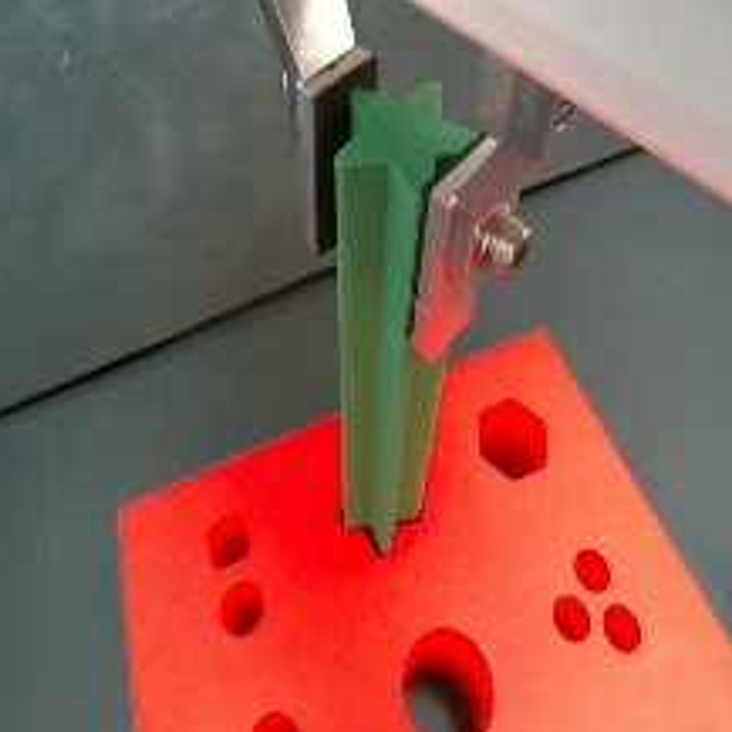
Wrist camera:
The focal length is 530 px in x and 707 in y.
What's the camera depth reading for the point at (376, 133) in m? It's about 0.130 m away.
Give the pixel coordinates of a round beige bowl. I can't spot any round beige bowl.
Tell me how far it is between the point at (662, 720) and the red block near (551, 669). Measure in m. About 0.042 m apart.
